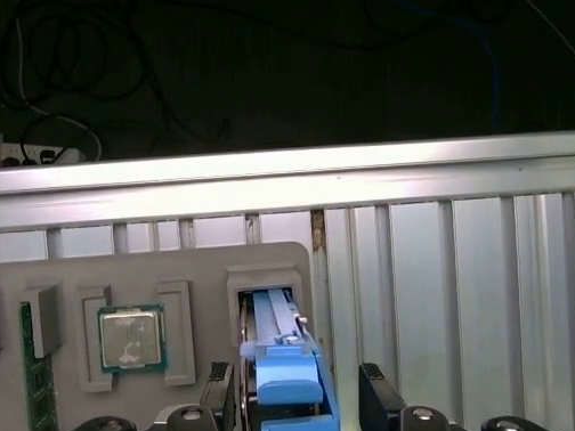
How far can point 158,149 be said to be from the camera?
1080mm

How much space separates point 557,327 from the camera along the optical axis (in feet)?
0.954

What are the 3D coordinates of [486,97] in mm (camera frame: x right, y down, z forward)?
(497, -295, 1131)

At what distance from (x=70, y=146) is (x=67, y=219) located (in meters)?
0.913

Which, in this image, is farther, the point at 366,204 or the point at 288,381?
the point at 366,204

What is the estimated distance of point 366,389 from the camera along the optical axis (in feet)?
0.462

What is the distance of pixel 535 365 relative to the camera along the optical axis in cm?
29.1

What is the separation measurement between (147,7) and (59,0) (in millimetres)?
215

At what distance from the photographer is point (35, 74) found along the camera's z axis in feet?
3.483

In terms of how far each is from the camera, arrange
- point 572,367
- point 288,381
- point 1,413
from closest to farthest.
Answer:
1. point 288,381
2. point 1,413
3. point 572,367

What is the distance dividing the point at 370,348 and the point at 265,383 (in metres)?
0.180

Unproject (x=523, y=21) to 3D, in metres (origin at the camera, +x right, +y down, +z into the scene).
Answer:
(0.590, -0.488, 1.129)

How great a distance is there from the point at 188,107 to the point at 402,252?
902 millimetres

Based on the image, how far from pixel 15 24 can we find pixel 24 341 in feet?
3.647

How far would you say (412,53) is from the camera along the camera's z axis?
43.78 inches

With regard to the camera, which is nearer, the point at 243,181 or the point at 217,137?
the point at 243,181

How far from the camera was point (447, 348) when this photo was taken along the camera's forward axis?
0.938 ft

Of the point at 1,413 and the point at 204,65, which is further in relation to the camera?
the point at 204,65

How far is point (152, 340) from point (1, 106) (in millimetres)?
1074

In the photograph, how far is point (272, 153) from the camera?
0.272 meters

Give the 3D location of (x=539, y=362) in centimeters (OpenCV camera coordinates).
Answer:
(15.9, 9.3, 29.1)

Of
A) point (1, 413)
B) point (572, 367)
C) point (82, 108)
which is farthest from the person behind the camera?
point (82, 108)

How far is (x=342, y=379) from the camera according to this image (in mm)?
282
